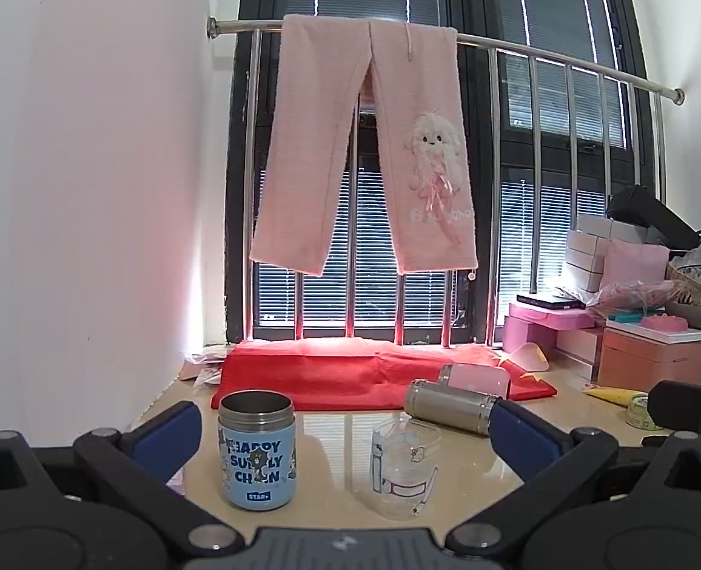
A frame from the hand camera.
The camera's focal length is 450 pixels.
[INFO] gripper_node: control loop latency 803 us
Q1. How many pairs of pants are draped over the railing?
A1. Just one pair.

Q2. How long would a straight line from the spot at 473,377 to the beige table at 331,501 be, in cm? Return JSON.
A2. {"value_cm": 35.3}

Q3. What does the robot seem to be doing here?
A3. It seems to be getting ready to pick up or move one of the containers on the table.

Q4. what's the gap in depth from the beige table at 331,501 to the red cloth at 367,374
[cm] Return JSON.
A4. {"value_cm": 42.6}

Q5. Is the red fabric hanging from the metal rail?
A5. No, the red fabric is lying on the table.

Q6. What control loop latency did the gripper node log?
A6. 803 us

